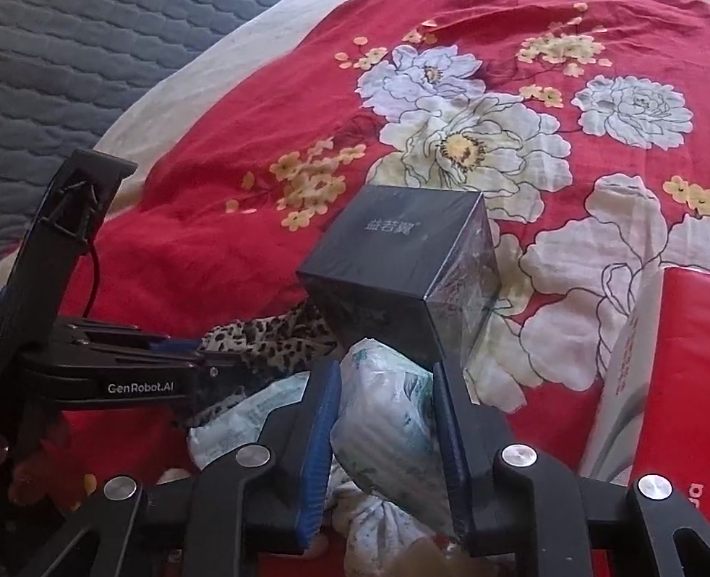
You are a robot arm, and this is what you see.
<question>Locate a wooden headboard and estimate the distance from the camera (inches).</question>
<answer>This image doesn't seem to have a wooden headboard in it.</answer>
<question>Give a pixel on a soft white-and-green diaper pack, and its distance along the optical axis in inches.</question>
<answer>(392, 426), 4 inches</answer>
